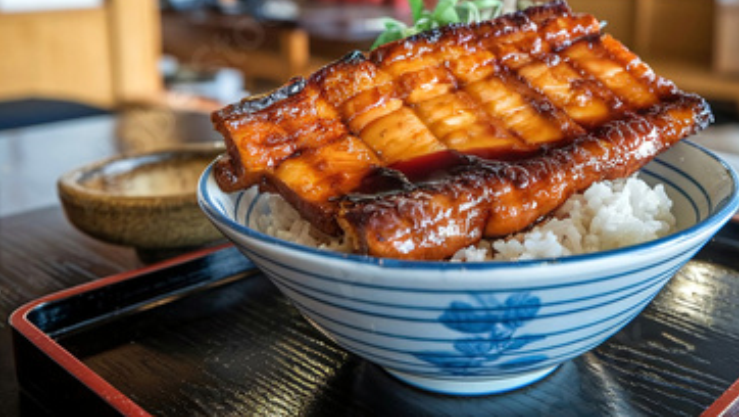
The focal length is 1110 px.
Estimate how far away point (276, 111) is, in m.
0.346
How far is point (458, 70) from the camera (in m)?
0.375
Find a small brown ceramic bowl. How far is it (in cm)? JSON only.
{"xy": [143, 199], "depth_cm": 41.1}
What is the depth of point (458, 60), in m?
0.377
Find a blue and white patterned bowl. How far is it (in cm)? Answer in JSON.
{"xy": [484, 297], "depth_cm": 28.8}
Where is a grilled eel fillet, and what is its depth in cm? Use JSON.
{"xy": [454, 131], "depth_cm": 35.1}
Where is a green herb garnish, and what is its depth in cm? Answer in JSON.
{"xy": [439, 13], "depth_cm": 44.0}
